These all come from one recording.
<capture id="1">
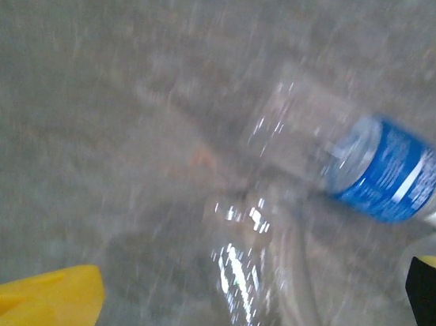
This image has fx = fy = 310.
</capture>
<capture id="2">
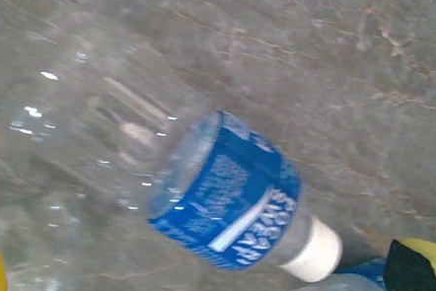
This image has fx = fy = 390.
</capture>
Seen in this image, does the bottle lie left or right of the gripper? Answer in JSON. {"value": "left"}
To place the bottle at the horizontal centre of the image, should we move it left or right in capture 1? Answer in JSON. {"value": "left"}
